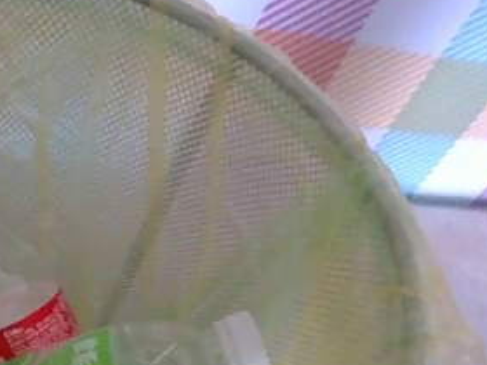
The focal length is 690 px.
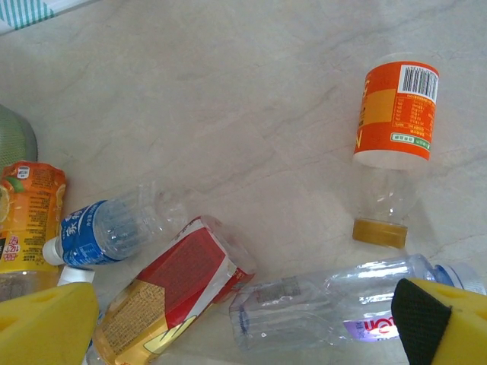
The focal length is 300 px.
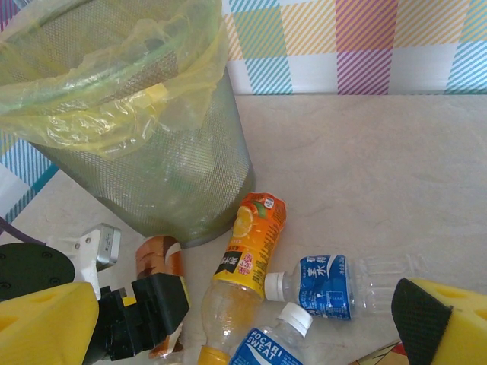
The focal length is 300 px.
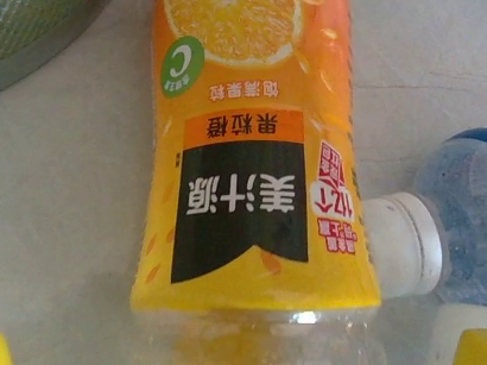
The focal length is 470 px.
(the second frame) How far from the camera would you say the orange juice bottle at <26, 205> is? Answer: The orange juice bottle at <26, 205> sits about 32.2 centimeters away.
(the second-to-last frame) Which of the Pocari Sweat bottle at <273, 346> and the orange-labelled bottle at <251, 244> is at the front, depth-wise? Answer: The Pocari Sweat bottle, it seems.
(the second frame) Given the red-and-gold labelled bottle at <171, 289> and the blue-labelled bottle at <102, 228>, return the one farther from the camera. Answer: That's the blue-labelled bottle.
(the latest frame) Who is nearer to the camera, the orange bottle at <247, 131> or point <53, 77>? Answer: It looks like the orange bottle at <247, 131> is nearer.
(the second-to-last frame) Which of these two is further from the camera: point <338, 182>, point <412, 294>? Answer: Point <338, 182> is further.
